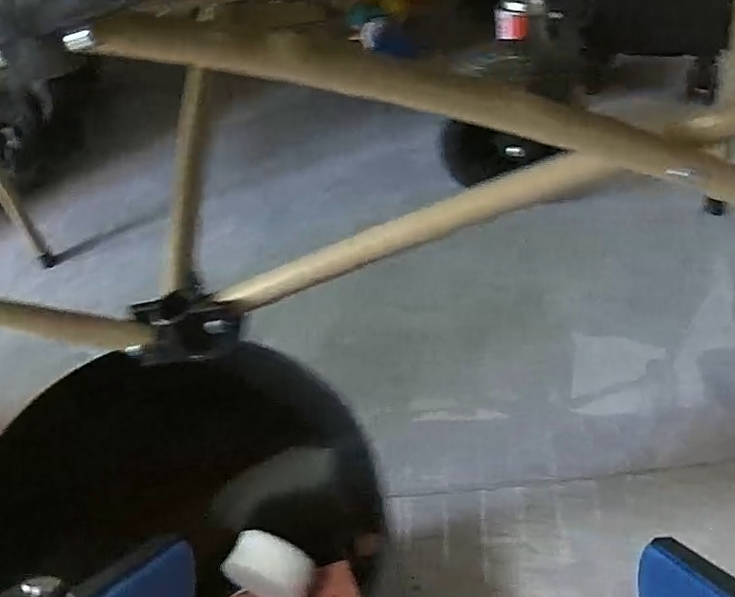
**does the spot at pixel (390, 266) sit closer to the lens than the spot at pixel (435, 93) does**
nope

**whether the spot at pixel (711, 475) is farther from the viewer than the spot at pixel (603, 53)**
nope

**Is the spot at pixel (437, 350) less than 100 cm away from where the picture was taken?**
yep

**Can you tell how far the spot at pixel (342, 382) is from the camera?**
About 67.3 cm from the camera.

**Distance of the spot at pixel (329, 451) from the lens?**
Estimated at 38.7 cm.

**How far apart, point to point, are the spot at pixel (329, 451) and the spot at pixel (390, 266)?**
Around 40.4 cm, point to point.

